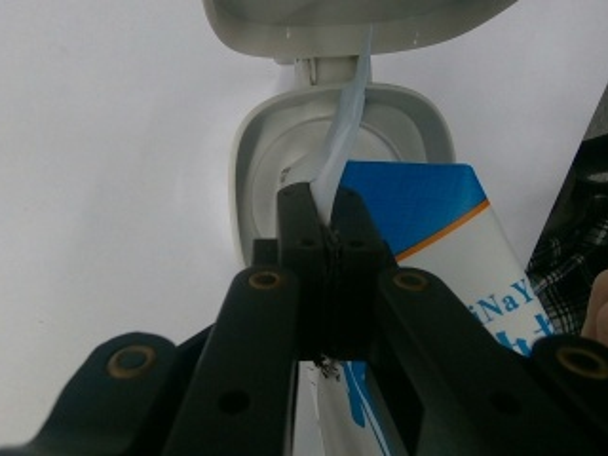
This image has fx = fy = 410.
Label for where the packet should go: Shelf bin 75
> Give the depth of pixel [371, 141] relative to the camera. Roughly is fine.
~15 centimetres.
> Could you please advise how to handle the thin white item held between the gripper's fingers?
Hold it gently and move it slowly so that it doesn't tear or slip.
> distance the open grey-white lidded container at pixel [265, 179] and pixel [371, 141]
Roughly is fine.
~4 centimetres.
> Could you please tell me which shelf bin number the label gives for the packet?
The label says the packet should go in shelf bin 75.
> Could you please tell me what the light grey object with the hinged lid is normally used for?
Holding and storing small items.
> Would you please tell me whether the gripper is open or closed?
The gripper is closed, with its fingers pinching a thin white item.
